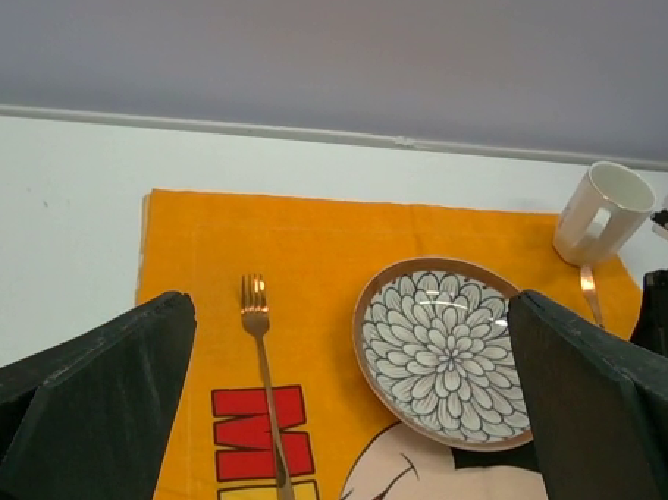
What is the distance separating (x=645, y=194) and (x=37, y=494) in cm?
66.9

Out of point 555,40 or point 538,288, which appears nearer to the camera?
point 538,288

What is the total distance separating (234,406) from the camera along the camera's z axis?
470mm

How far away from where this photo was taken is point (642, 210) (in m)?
0.587

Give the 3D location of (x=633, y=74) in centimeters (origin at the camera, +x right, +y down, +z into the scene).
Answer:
(41.4, -24.3, 75.8)

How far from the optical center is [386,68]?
706 millimetres

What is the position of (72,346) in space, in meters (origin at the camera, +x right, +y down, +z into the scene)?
(-0.047, 0.018, 0.108)

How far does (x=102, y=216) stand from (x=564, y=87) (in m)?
0.603

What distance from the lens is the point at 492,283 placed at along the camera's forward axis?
58.3 centimetres

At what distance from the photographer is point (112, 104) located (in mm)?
698

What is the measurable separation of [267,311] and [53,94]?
380 mm

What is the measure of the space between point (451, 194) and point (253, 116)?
27.0 cm

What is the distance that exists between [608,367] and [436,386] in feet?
1.441

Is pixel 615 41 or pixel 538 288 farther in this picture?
pixel 615 41

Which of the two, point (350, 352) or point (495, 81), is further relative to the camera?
point (495, 81)

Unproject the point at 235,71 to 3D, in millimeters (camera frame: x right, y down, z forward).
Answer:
(-116, -212, 684)

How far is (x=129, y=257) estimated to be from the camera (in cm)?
55.2

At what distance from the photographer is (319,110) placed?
0.741 meters

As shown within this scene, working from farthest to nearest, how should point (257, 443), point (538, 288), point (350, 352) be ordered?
point (538, 288) > point (350, 352) > point (257, 443)

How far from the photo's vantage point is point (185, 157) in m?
0.663

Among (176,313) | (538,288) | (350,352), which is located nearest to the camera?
(176,313)

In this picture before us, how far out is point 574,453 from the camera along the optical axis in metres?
0.103

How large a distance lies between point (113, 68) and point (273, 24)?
18.9 cm
